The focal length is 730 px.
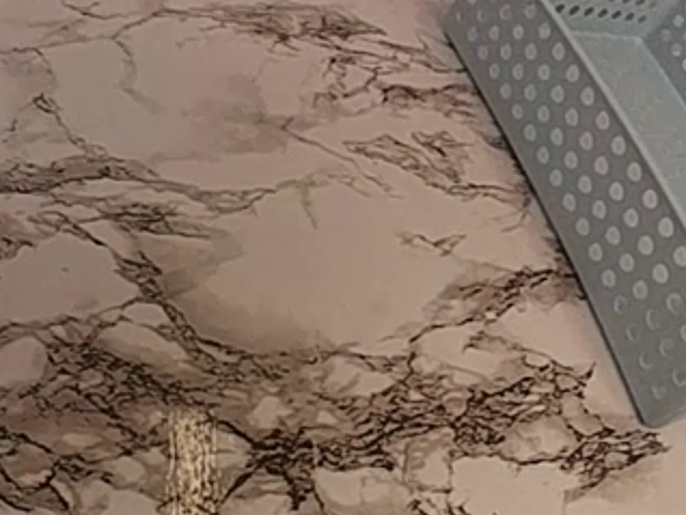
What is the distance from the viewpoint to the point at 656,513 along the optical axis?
0.309 metres

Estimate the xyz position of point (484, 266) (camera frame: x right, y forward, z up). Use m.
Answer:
(0.068, 0.349, -0.004)

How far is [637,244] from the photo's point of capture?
0.319 m

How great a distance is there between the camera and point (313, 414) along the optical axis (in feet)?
0.920

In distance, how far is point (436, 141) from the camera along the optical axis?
0.383 m

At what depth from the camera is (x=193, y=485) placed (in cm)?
25.0

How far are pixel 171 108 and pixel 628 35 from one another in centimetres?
35.8

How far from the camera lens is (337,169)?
35.0 centimetres

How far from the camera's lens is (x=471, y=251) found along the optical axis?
0.351 metres

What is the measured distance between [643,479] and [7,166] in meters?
0.325

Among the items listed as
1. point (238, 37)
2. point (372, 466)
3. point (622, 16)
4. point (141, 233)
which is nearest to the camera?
point (372, 466)

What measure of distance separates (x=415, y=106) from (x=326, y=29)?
69mm

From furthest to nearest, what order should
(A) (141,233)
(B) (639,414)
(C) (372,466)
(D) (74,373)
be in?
(B) (639,414) → (A) (141,233) → (C) (372,466) → (D) (74,373)

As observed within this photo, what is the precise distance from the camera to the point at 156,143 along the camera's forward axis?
0.324 meters

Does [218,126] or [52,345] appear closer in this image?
[52,345]

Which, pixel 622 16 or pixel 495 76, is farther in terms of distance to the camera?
pixel 622 16

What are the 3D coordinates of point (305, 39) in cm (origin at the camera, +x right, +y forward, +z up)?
(-2.0, 39.2, 12.1)

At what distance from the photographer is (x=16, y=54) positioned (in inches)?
12.77

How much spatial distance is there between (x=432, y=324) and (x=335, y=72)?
151mm

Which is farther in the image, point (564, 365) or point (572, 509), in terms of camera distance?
point (564, 365)

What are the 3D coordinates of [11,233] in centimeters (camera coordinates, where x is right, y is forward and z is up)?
(-13.5, 27.6, 1.1)

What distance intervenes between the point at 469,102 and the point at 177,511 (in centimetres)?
27.8

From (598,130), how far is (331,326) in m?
0.156
